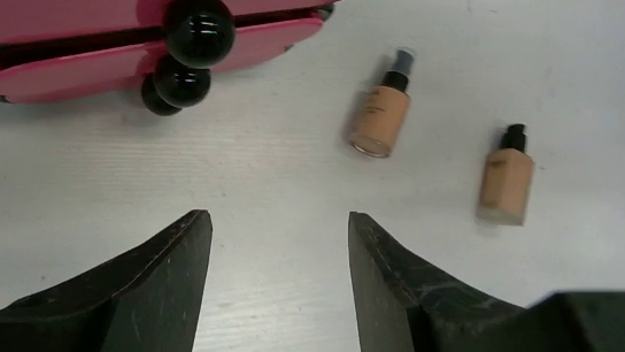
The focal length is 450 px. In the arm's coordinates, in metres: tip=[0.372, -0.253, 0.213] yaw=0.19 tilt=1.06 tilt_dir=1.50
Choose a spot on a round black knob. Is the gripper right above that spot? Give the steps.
Round black knob: at (199, 23)
Going straight down, the gripper lands at: (176, 223)
Error right in the image ≈ -0.020 m, after correcting for the viewing angle (in raw pixels, the point is right of the landing spot)
Error up in the image ≈ 0.079 m
Image right, in the arm's axes = (cos(yaw), sin(yaw)) = (cos(0.19), sin(0.19)) = (0.982, 0.189)
Image up, in the arm's axes = (-sin(yaw), cos(yaw)) = (-0.189, 0.982)
Move = error right × image right + error up × image up = -0.020 × (0.982, 0.189) + 0.079 × (-0.189, 0.982) = (-0.035, 0.074) m
Target = tip + move = (0.372, -0.253) + (-0.035, 0.074) = (0.337, -0.179) m
Distance to move = √((-0.035)² + 0.074²) = 0.082 m
Lined up (within 0.02 m)? 0.082 ≥ 0.02, so no
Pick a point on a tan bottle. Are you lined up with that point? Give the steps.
Tan bottle: at (507, 171)
Going straight down, the gripper lands at: (176, 223)
Error right in the image ≈ 0.298 m
Error up in the image ≈ 0.049 m
Image right, in the arm's axes = (cos(yaw), sin(yaw)) = (cos(0.19), sin(0.19)) = (0.982, 0.189)
Image up, in the arm's axes = (-sin(yaw), cos(yaw)) = (-0.189, 0.982)
Move = error right × image right + error up × image up = 0.298 × (0.982, 0.189) + 0.049 × (-0.189, 0.982) = (0.283, 0.104) m
Target = tip + move = (0.372, -0.253) + (0.283, 0.104) = (0.655, -0.149) m
Distance to move = √(0.283² + 0.104²) = 0.302 m
Lined up (within 0.02 m)? 0.302 ≥ 0.02, so no
